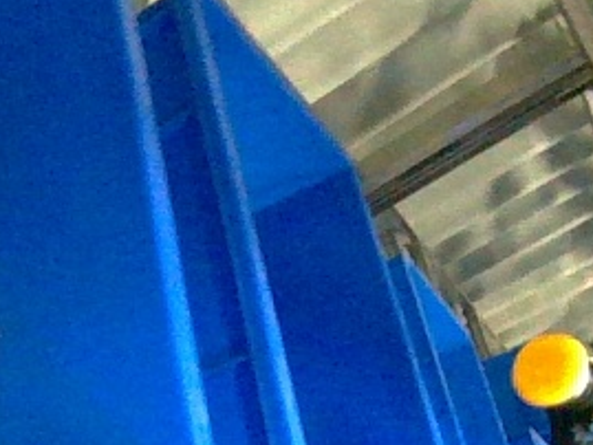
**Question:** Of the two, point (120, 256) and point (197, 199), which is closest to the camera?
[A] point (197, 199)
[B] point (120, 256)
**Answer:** [B] point (120, 256)

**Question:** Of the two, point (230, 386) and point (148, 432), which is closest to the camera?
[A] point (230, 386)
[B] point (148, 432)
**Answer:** [B] point (148, 432)

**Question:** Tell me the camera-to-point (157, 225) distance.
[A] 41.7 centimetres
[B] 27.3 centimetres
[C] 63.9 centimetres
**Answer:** [A] 41.7 centimetres

